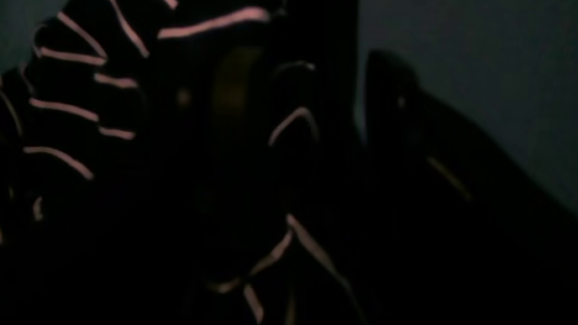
Quick one: depth of the spot at (567,188), in m? Just the number.
0.130
Along the viewing direction, how far away is the spot at (569,38), in m? Just the number.
0.129
Find out if the spot at (570,98) is farther than 0.3 m from the camera
No
Is it more than 0.18 m from the camera to the spot at (478,5)?
No
Is distance camera to the spot at (568,82) smaller than 0.26 m?
Yes
Length of the straight line joining the spot at (478,5) and the spot at (569,38), in m? Just the number.
0.030
